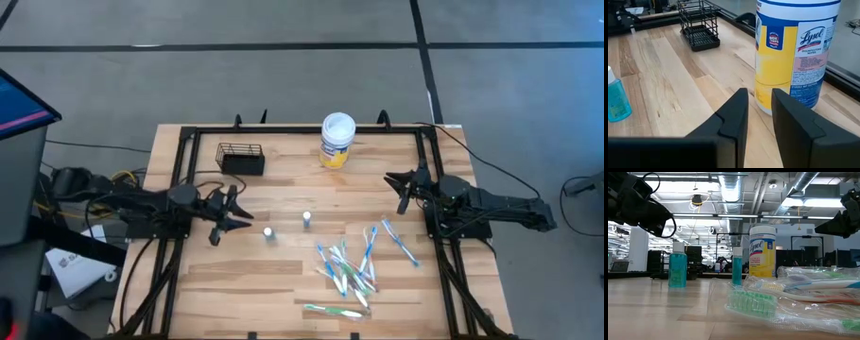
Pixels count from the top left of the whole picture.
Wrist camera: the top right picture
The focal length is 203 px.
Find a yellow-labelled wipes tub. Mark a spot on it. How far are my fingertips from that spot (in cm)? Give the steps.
Where the fingertips would meet: pixel (760, 95), depth ≈ 10.9 cm
Yellow-labelled wipes tub: pixel (800, 42), depth ≈ 24.8 cm
Forward = object depth − fingertip depth = 24.8 − 10.9 = 13.9 cm
Right of the fingertips ≈ 6.2 cm
Down from the fingertips ≈ -4.2 cm
Straight-line distance = √(forward² + right² + down²) = √(13.9² + 6.2² + (-4.2)²) = 15.8 cm
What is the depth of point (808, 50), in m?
0.25
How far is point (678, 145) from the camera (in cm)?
3.4
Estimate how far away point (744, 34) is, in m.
0.64
